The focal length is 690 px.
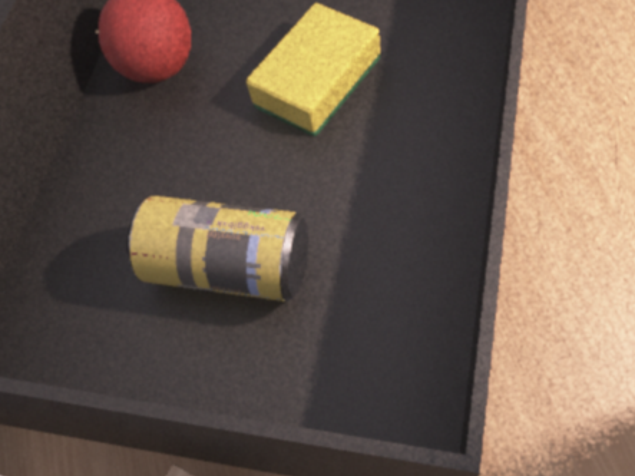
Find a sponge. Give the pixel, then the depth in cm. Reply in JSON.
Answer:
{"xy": [314, 69], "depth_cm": 60.0}

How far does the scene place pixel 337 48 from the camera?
0.61m

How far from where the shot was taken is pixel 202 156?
613 millimetres

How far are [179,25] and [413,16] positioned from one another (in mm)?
218

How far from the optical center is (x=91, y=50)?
674 mm

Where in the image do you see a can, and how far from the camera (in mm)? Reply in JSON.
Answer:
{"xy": [218, 247], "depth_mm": 492}

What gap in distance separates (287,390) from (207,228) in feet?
0.43

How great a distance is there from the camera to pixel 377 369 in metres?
0.50

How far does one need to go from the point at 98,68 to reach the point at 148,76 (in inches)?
3.36

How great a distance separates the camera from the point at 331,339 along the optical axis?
51.3 centimetres

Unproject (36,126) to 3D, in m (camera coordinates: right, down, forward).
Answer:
(-0.239, -0.094, 0.605)

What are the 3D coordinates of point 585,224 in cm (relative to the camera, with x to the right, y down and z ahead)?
(21.1, -1.1, 53.6)

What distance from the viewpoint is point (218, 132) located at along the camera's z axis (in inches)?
24.60

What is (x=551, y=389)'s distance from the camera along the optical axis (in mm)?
476

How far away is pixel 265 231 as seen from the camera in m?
0.49
